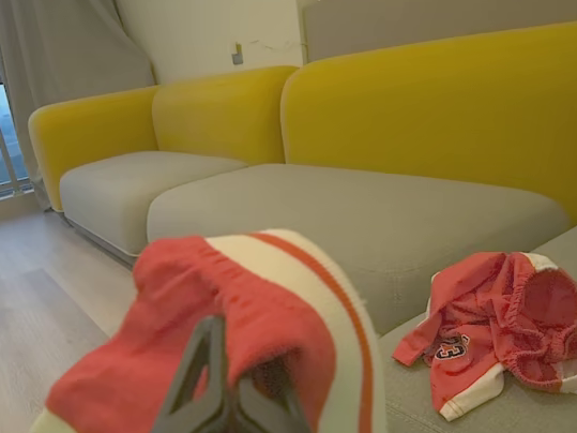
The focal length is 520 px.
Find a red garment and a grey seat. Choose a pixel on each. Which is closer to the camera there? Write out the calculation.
Red garment: pixel (507, 308), depth ~ 52.0 cm
Grey seat: pixel (398, 224), depth ~ 104.0 cm
Compare the depths: 52.0 < 104.0
Closer: red garment
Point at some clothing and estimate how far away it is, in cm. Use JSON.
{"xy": [255, 278], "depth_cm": 10.6}
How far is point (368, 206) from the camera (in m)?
1.175
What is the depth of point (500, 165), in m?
1.255
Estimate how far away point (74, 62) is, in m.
3.352
